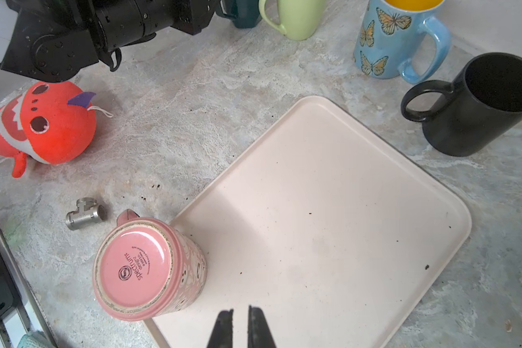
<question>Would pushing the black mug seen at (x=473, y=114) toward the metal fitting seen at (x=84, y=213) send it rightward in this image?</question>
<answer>no</answer>
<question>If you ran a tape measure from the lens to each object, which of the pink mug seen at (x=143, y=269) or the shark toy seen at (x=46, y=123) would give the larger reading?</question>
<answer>the shark toy</answer>
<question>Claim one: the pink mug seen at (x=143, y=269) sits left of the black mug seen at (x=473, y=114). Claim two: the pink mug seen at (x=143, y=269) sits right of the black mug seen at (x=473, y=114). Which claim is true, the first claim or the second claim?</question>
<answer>the first claim</answer>
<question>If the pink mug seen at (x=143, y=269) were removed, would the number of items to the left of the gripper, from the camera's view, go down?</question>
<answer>yes</answer>
